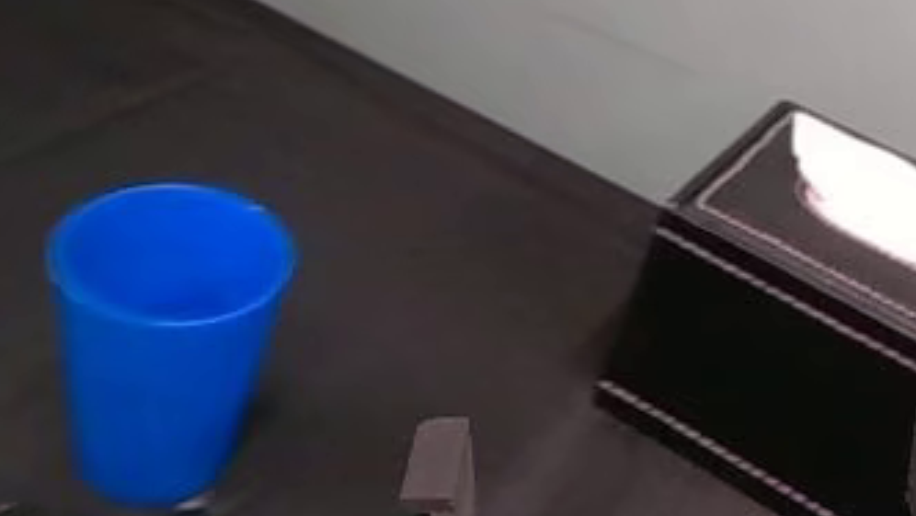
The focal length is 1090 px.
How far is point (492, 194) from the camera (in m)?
0.523
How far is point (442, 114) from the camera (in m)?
0.573
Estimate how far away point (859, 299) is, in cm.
35.9
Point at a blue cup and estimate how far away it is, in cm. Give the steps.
Pixel: (166, 274)
Edge pixels: (161, 185), (206, 488)
Size in pixels = sqrt((206 - 161)**2 + (488 - 185)**2) = 306 px
Physical size ~ 9.4 cm
Depth = focal length * physical size / size in pixels = 1090 * 9.4 / 306 = 33.5 cm
